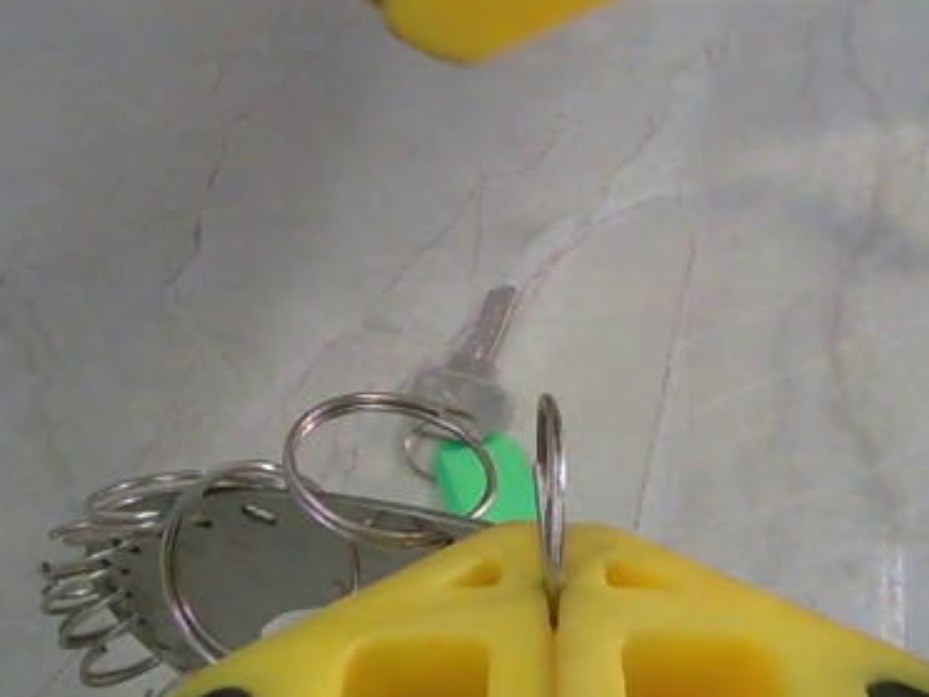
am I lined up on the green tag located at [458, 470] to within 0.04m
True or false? false
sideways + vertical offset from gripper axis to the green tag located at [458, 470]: left 0.023m, then down 0.093m
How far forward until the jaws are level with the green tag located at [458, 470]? approximately 0.125m
